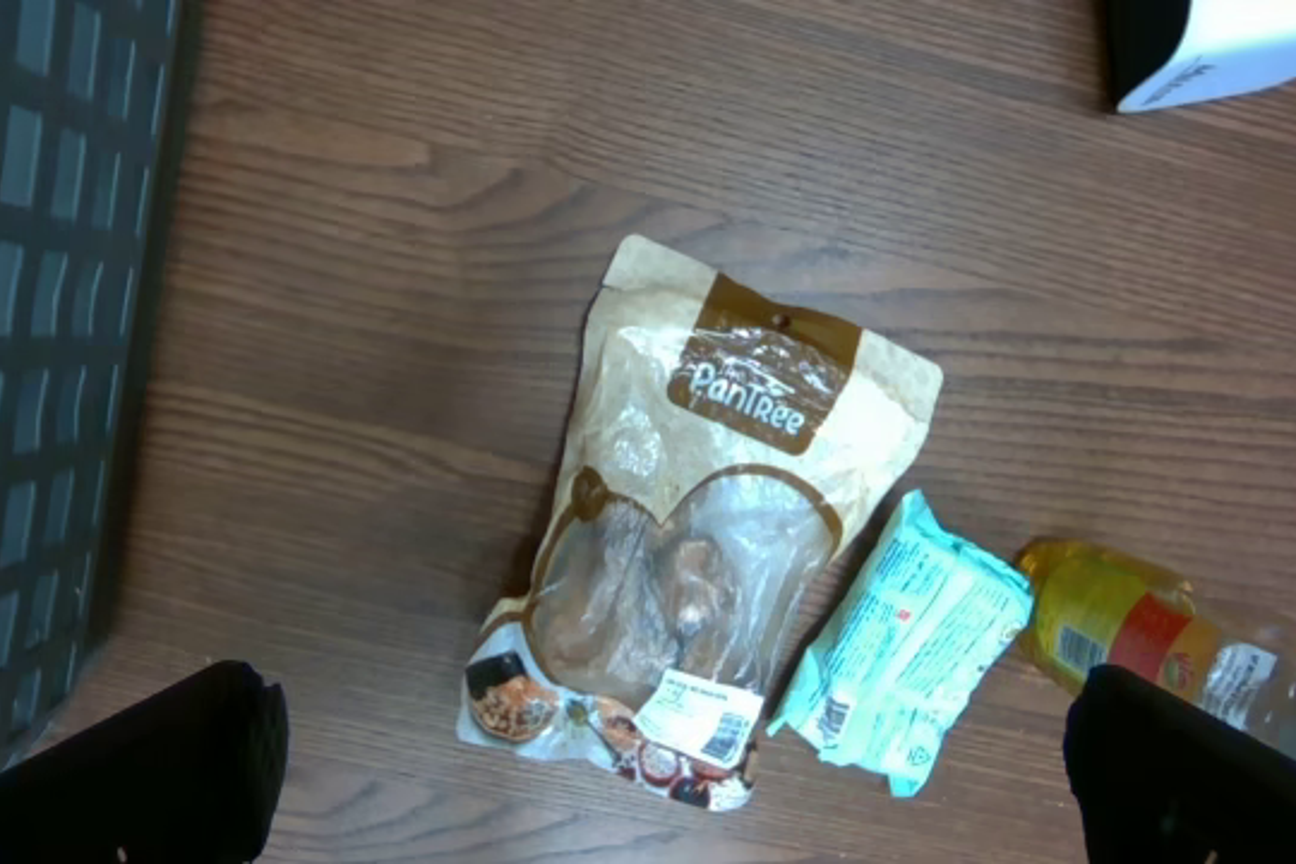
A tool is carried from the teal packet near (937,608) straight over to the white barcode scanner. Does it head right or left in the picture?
right
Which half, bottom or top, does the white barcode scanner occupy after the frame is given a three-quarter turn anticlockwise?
bottom
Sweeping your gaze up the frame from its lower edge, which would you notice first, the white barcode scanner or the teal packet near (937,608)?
the teal packet
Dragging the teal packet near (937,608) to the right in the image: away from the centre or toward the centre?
away from the centre
